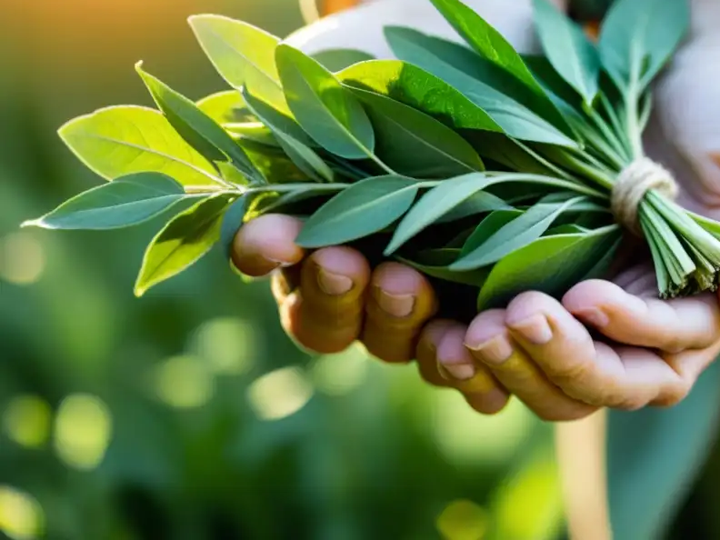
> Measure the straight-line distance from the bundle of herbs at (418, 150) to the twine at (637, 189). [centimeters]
about 6.6 cm
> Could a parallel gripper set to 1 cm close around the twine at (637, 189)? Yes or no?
no
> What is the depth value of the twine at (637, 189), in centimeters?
about 40.8 cm
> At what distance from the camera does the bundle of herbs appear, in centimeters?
about 39.8 cm
